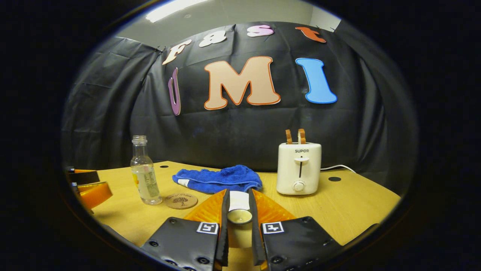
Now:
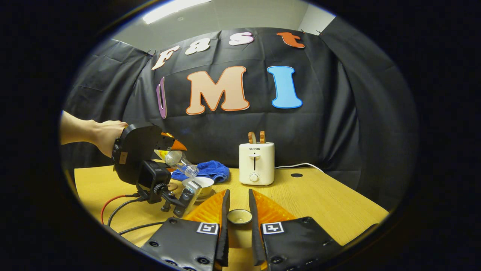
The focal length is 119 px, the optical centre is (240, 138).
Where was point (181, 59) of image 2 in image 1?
[195, 51]
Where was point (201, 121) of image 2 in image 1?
[222, 117]
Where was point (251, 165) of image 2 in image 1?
[296, 171]
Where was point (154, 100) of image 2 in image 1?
[166, 96]
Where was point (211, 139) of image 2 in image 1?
[235, 138]
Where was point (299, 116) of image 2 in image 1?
[335, 112]
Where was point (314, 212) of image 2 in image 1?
[367, 221]
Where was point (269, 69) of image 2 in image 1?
[297, 61]
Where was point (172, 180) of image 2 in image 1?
[189, 190]
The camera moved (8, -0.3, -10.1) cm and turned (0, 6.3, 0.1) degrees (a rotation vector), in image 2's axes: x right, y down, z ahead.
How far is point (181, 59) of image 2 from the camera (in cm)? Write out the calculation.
Match in image 1: (195, 51)
Lens distortion: too large to triangulate
Depth by eye ≈ 67.1 cm
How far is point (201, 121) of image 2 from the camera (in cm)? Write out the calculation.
Match in image 1: (222, 117)
Lens distortion: small
Corrected for the turn = (222, 117) rotated by (0, -6.3, -0.1) degrees = (208, 117)
Disparity in x = 208 - 201 = 7 px, too small to triangulate
Depth by eye ≈ 66.3 cm
